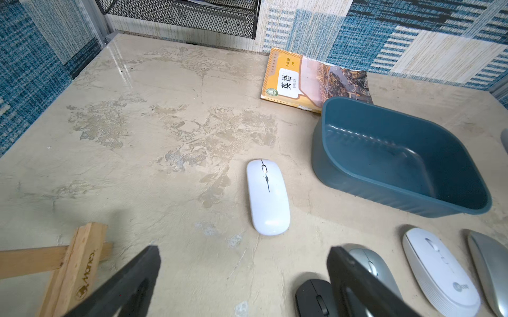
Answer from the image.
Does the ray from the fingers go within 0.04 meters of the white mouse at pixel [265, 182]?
no
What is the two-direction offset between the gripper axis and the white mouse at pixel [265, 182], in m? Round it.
0.03 meters to the right, 0.06 meters down
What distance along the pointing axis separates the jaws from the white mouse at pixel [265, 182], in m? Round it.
0.15 meters
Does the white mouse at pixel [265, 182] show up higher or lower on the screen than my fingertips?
higher
